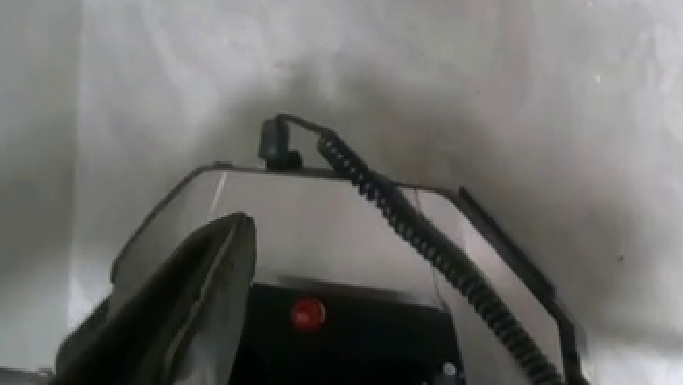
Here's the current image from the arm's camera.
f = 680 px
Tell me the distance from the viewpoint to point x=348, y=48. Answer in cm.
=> 85.3
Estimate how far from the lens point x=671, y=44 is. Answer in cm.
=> 70.1
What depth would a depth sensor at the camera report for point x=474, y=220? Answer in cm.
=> 55.9
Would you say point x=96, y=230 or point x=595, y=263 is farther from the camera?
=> point x=96, y=230
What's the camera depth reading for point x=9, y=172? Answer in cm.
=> 92.4
